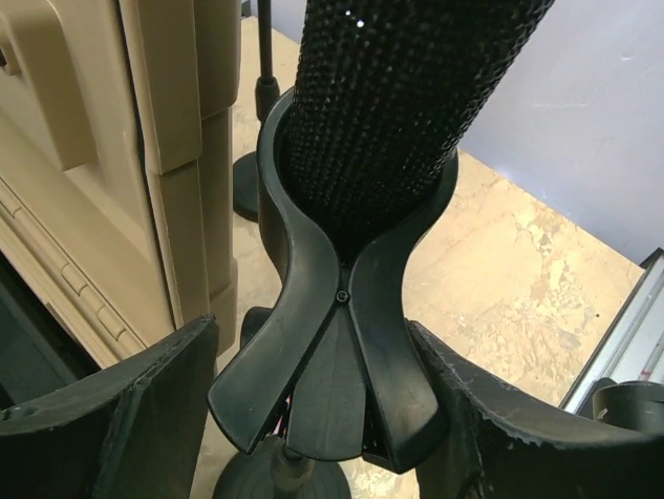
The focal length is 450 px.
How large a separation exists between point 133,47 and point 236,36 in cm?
3.7

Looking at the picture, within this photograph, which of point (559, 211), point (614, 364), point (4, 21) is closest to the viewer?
point (4, 21)

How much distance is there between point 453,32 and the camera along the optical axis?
0.236 ft

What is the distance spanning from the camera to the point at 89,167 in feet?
0.86

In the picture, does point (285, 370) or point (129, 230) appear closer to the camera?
point (285, 370)

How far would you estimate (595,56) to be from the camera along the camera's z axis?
483 millimetres

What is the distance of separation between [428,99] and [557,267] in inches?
19.81

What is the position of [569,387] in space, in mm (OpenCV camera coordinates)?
(234, 135, 438)

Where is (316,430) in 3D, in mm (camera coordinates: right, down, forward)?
(-3, 37, 91)

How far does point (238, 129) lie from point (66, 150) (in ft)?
1.28

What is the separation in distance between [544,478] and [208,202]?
0.377 feet

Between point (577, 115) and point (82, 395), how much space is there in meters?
0.58

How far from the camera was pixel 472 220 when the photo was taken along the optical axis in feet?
1.80

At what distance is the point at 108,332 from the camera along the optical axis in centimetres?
24.9

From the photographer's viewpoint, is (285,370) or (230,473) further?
(230,473)

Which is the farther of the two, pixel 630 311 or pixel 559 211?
pixel 559 211

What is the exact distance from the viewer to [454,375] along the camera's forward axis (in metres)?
0.10

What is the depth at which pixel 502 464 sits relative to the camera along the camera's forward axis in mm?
62

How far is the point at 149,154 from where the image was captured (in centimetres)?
10.2

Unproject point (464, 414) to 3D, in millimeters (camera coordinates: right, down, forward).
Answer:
(24, 30, 81)

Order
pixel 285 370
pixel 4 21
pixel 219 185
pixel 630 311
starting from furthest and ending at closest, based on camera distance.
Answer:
pixel 630 311 > pixel 4 21 > pixel 219 185 > pixel 285 370

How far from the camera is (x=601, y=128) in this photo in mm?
515

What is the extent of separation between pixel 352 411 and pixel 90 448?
4.8 centimetres
